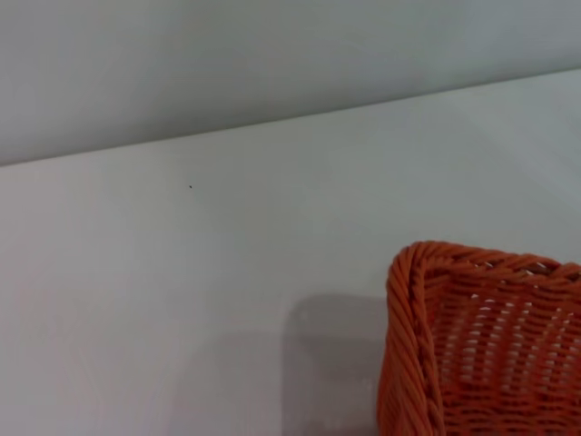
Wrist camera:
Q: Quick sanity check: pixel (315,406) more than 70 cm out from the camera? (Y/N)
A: N
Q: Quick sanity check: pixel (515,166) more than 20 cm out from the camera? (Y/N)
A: Y
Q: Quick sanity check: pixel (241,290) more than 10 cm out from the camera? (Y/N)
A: Y
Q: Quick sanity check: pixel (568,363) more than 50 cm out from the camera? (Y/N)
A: N
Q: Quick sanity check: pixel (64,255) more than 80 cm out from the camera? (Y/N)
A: N
